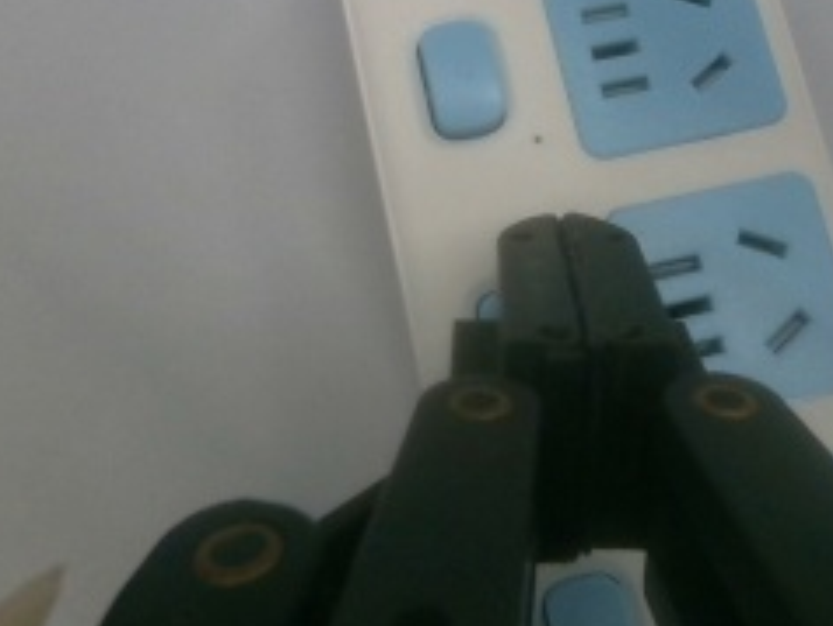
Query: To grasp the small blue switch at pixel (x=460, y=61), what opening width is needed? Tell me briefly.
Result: I'd put it at 0.012 metres.
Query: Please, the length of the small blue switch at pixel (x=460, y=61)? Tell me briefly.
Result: 0.019 metres end to end.
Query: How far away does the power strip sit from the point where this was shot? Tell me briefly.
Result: Maybe 0.118 metres.
